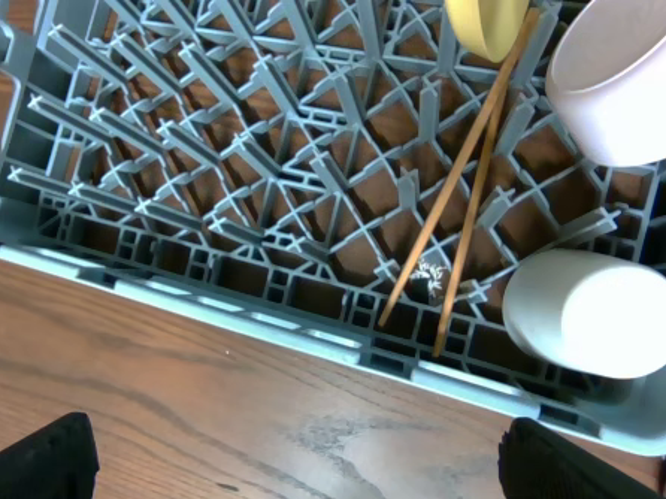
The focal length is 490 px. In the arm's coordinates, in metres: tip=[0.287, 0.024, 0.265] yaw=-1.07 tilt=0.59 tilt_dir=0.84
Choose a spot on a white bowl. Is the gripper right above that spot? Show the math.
White bowl: pixel (662, 62)
Going straight down, the gripper lands at: (365, 363)
Offset right in the image: about 0.139 m
Offset up in the image: about 0.144 m
Image right, in the arm's axes = (cos(yaw), sin(yaw)) = (cos(-1.07), sin(-1.07)) = (0.480, -0.877)
Image up, in the arm's axes = (-sin(yaw), cos(yaw)) = (0.877, 0.480)
Move = offset right * image right + offset up * image up = 0.139 * (0.480, -0.877) + 0.144 * (0.877, 0.480) = (0.193, -0.053) m
New position = tip + move = (0.287, 0.024) + (0.193, -0.053) = (0.480, -0.029) m
Length of the move = sqrt(0.193^2 + (-0.053)^2) = 0.200 m
Lined up (within 0.02 m)? 0.200 >= 0.02, so no
